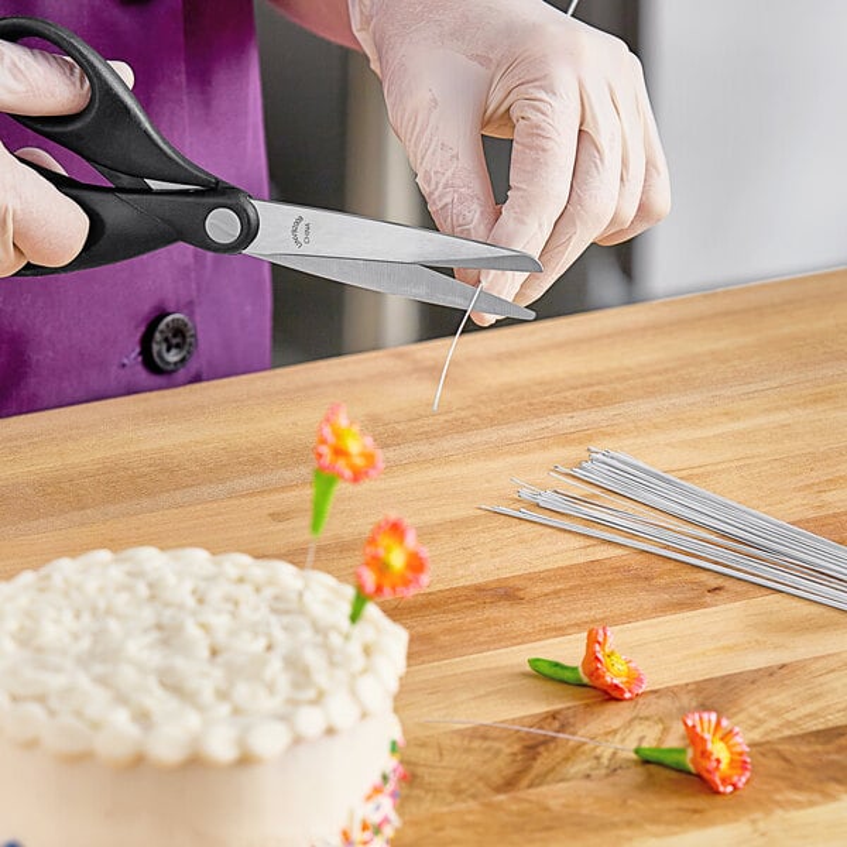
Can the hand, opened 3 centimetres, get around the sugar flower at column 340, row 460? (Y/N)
Y
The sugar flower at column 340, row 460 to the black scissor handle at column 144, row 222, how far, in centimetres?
Around 22.1 centimetres
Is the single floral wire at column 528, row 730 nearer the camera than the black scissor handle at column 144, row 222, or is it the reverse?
The single floral wire
